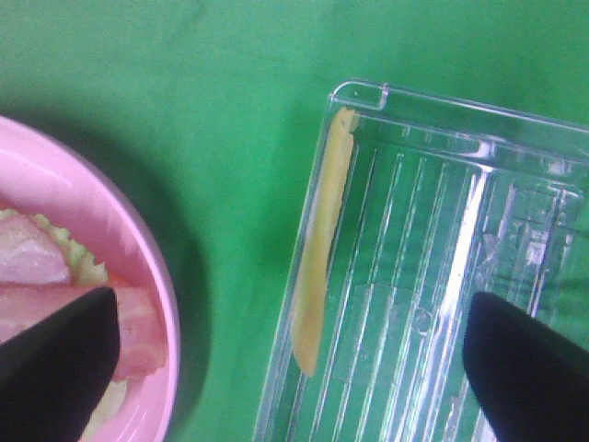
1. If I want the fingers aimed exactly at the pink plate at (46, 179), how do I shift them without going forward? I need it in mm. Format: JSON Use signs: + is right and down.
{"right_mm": -113, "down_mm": -6}
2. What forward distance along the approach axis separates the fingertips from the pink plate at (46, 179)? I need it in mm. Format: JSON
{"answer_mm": 106}
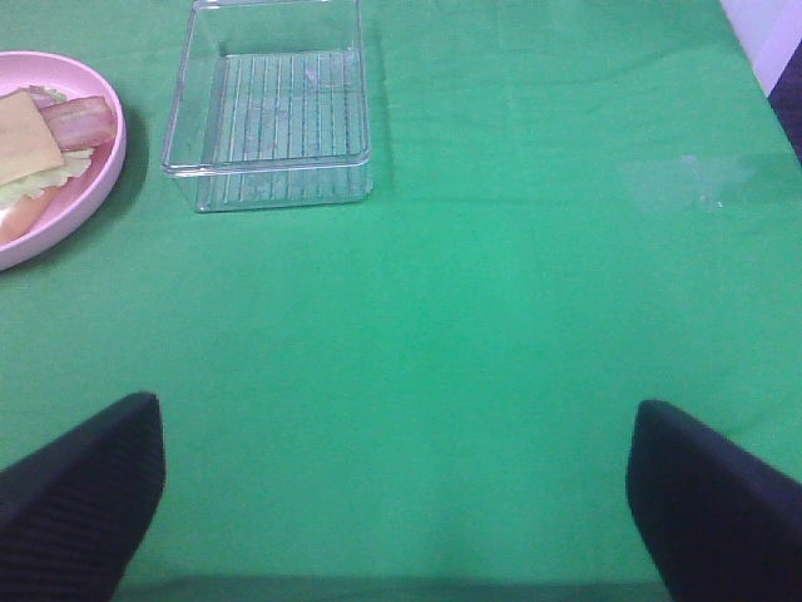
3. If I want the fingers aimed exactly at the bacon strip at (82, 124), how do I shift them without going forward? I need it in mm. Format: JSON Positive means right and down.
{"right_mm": -214, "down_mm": -15}
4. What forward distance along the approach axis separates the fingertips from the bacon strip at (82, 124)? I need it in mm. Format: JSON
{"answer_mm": 352}
